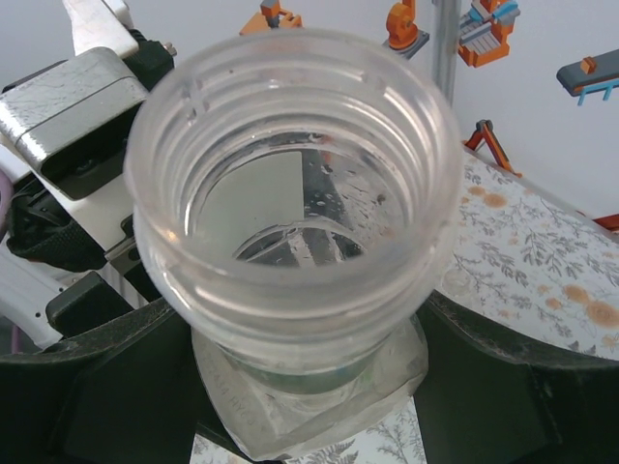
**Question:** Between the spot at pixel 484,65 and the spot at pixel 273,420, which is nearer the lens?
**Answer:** the spot at pixel 273,420

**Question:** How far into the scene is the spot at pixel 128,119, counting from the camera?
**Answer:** around 13 centimeters

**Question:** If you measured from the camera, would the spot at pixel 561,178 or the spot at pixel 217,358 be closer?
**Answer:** the spot at pixel 217,358

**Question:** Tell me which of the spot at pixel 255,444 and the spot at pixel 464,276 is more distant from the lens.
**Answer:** the spot at pixel 464,276

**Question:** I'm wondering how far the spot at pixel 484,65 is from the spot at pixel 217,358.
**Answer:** around 82 centimeters

